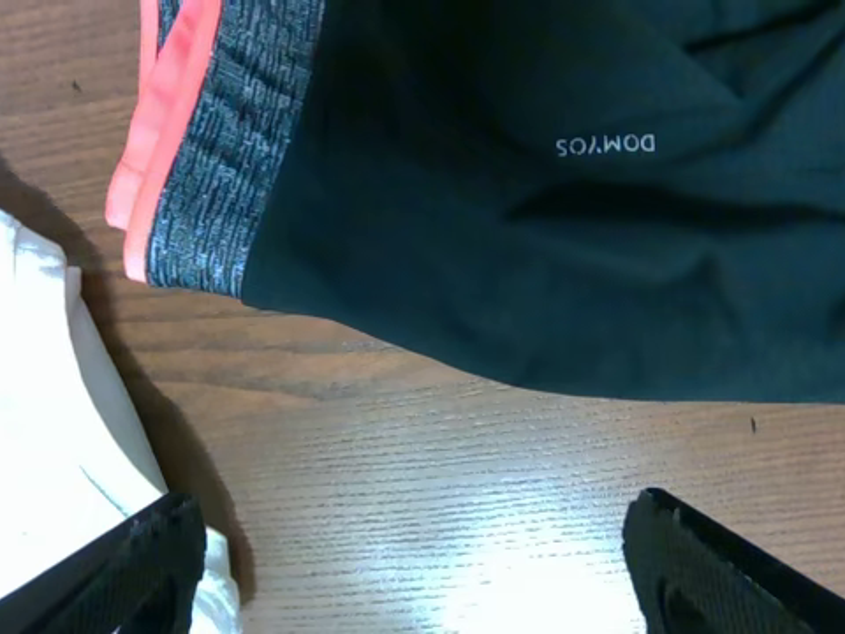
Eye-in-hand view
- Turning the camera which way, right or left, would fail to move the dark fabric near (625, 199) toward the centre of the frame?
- left
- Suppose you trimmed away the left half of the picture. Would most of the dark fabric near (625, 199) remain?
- yes
